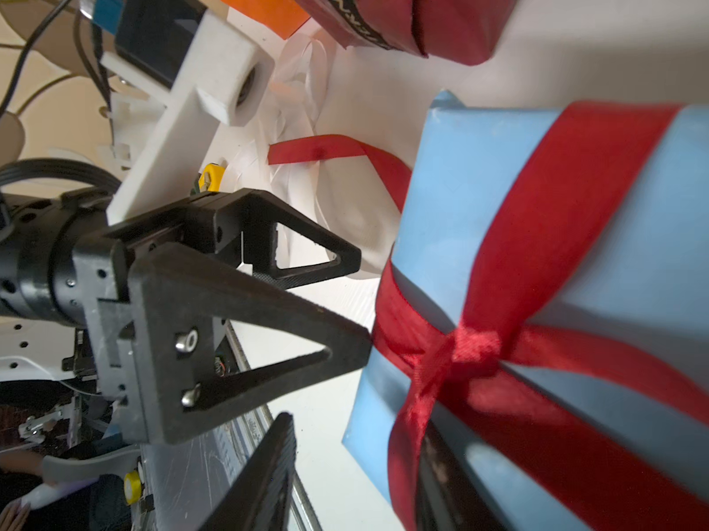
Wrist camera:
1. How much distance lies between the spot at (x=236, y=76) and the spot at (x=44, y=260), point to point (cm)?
I get 11.0 cm.
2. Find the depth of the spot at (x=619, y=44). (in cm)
That's 12.3 cm.
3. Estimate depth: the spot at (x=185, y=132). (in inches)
It's roughly 4.7 in from the lens.
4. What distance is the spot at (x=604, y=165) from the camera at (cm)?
About 6.3 cm.
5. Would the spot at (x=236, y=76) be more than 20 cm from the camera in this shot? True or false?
false
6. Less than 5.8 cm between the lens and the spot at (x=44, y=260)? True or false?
false
